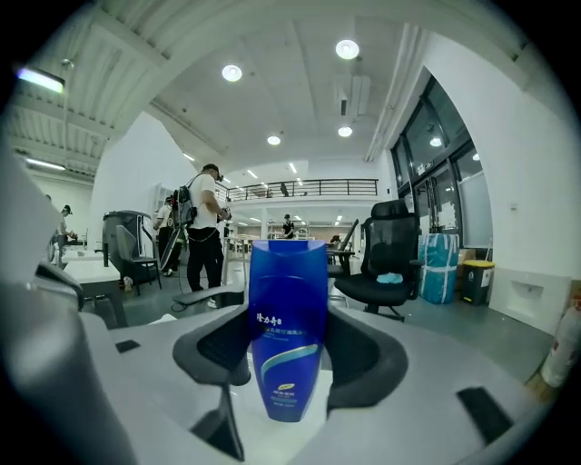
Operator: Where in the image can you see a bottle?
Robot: <288, 327>
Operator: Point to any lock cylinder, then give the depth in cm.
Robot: lock cylinder not visible
